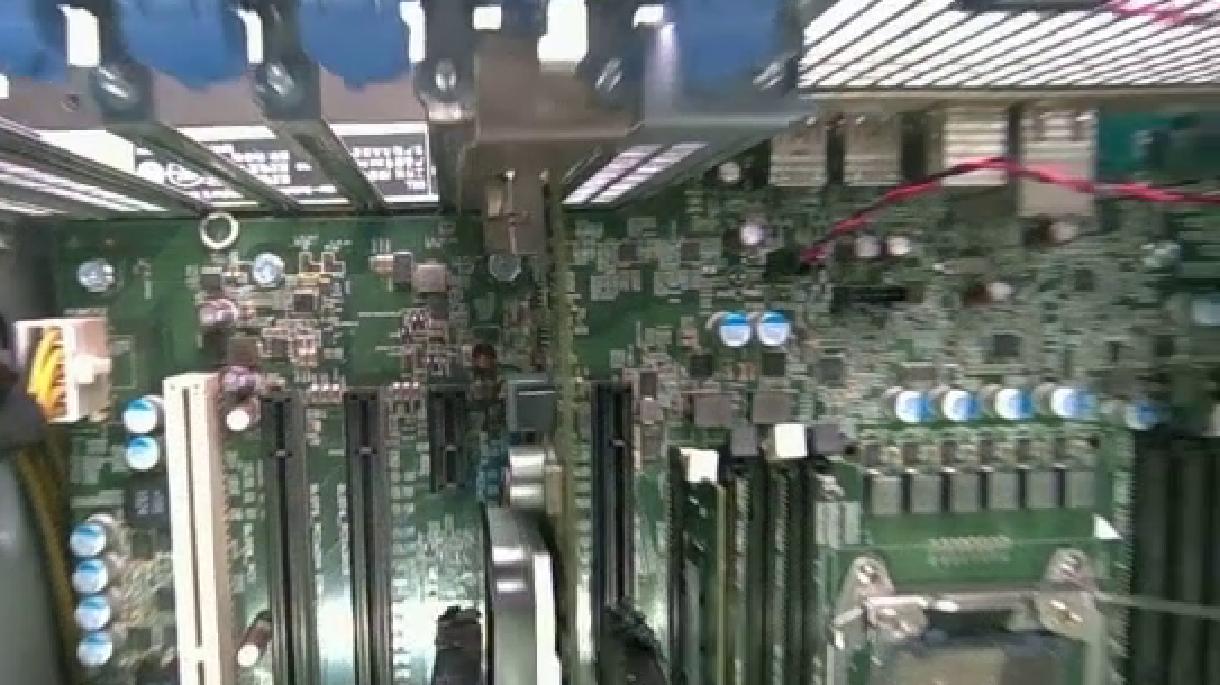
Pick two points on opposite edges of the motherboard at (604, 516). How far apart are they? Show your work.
Physical span ~ 27.5 cm
Opposite edges: (78, 587), (1142, 445)
Apparent span = sqrt((1142 - 78)**2 + (587 - 445)**2) = 1073 px
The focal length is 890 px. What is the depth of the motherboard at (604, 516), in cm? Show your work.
Distance from the camera = focal length * physical span / apparent span = 890 * 27.5 / 1073 = 22.8 cm
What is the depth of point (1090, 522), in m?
0.233
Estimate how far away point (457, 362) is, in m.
0.222
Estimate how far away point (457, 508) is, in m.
0.224
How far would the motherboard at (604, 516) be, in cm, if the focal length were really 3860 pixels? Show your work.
Distance from the camera = focal length * physical span / apparent span = 3860 * 27.5 / 1073 = 98.9 cm
